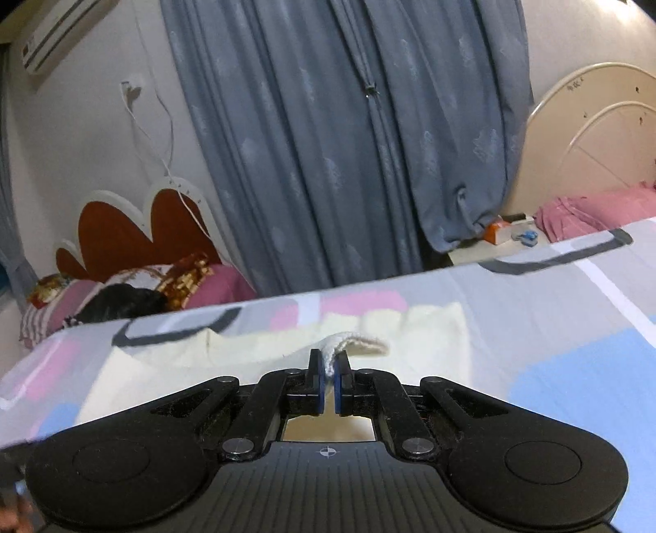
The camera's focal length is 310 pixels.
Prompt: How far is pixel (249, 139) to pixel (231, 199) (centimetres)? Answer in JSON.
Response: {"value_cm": 26.0}

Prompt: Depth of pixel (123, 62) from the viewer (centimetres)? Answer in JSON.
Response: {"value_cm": 92.1}

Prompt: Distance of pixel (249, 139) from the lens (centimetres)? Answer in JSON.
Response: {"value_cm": 100.3}

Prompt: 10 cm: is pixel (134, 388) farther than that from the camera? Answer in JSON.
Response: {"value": true}

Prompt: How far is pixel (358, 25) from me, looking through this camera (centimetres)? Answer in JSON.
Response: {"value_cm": 78.7}

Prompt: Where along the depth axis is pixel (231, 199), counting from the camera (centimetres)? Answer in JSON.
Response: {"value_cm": 115.2}

